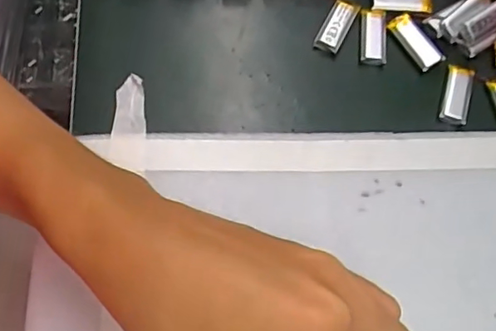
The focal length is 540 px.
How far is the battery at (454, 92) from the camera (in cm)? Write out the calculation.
Edge pixels: (463, 68), (451, 126)
Physical size ≈ 3.6 cm
Size in pixels = √((463 − 451)² + (126 − 68)²) = 59 px
Depth = focal length × physical size / size in pixels = 540 × 3.6 / 59 = 32.9 cm
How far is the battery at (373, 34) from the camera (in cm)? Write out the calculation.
Edge pixels: (373, 10), (373, 65)
Physical size ≈ 3.6 cm
Size in pixels = 65 − 10 = 55 px
Depth = focal length × physical size / size in pixels = 540 × 3.6 / 55 = 35.3 cm
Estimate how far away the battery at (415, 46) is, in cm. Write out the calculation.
Edge pixels: (395, 17), (436, 66)
Physical size ≈ 4.1 cm
Size in pixels = √((436 − 395)² + (66 − 17)²) = 64 px
Depth = focal length × physical size / size in pixels = 540 × 4.1 / 64 = 34.6 cm
